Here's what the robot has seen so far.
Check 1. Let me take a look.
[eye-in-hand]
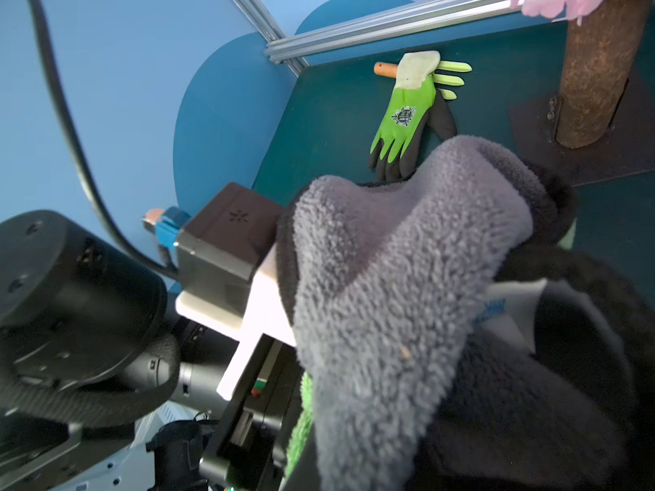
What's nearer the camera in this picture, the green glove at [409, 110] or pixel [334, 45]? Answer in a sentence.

The green glove at [409, 110] is nearer the lens.

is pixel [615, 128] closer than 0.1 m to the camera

No.

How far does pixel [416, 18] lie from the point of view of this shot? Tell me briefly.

0.464 m from the camera.

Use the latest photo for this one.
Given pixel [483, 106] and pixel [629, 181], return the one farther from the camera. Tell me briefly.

Farther: pixel [483, 106]

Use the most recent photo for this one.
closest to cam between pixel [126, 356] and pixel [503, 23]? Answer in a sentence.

The closer one is pixel [126, 356].

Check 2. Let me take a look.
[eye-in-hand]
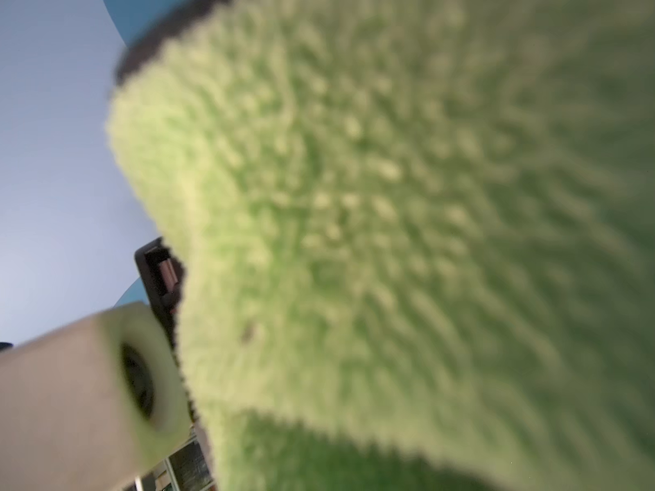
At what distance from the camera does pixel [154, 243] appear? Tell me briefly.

Close to 0.133 m.

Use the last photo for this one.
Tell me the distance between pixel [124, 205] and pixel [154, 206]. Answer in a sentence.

I'd say 0.670 m.

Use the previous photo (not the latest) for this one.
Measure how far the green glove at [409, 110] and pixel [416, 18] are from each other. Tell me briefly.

Around 0.147 m.

